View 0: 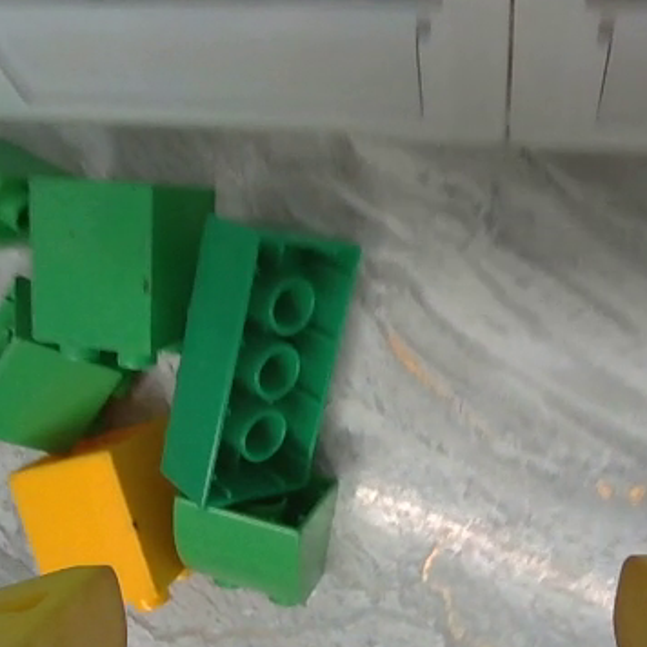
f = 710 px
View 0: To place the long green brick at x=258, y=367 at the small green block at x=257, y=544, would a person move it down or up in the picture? Down.
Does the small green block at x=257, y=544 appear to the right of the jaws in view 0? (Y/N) N.
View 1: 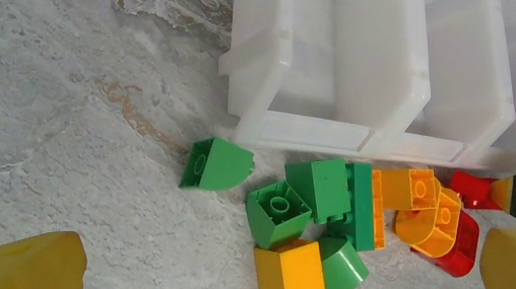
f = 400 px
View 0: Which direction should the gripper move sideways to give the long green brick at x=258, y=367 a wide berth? Right.
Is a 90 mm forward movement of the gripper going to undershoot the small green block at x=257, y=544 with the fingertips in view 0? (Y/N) N.
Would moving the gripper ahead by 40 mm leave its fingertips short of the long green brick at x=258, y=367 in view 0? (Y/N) Y.
